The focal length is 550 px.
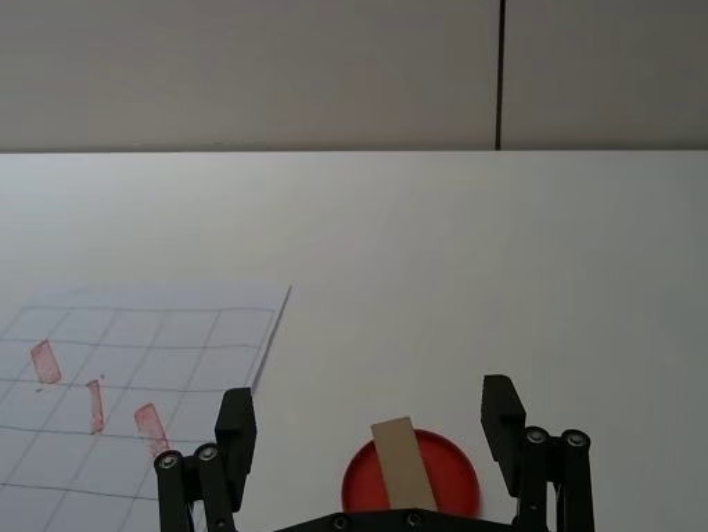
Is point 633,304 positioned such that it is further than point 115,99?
No

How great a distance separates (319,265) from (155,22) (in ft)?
0.863

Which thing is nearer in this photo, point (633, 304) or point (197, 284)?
point (633, 304)

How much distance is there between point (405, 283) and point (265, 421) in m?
0.132

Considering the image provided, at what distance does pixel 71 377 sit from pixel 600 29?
1.438ft

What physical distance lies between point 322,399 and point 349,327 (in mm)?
55

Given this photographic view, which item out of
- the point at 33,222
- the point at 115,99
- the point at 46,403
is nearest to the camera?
the point at 46,403

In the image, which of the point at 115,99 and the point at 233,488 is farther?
the point at 115,99

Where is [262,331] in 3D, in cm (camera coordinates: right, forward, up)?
(-5.9, 35.6, -4.3)

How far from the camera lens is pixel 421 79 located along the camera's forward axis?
17.69 inches

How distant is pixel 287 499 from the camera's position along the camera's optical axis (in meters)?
0.272

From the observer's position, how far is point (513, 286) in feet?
1.182

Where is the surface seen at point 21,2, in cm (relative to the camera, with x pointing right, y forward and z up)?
(-29.5, 47.5, 23.4)

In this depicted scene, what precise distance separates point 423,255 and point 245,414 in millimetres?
247

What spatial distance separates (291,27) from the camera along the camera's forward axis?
442mm

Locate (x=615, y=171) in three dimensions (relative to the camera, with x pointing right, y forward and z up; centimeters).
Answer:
(20.7, 43.0, 7.5)

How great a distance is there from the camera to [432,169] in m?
0.462

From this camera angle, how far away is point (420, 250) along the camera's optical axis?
395mm

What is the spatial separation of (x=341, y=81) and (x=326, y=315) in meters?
0.217

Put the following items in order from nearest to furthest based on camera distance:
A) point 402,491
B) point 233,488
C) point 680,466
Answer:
point 233,488, point 402,491, point 680,466

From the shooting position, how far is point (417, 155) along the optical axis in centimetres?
47.9

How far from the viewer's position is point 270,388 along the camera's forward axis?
32.3 cm

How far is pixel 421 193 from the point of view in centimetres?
44.1
